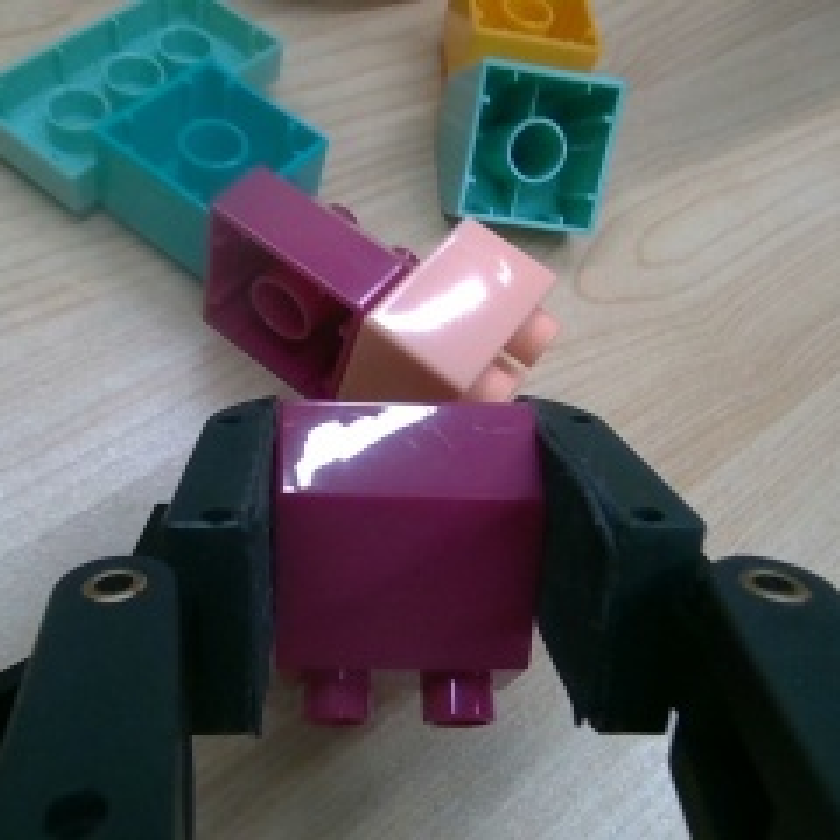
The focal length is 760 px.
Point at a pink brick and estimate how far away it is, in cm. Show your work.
Location: (446, 323)
Edges: (390, 294), (515, 383)
Size in pixels = √((515 − 390)² + (383 − 294)²) = 153 px
True size ≈ 2.5 cm
Depth = focal length × true size ÷ size in pixels = 760 × 2.5 ÷ 153 = 12.4 cm
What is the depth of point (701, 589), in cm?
7.1
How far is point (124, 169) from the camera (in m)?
0.141
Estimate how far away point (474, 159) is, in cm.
17.1
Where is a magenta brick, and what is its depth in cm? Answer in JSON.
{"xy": [404, 526], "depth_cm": 8.7}
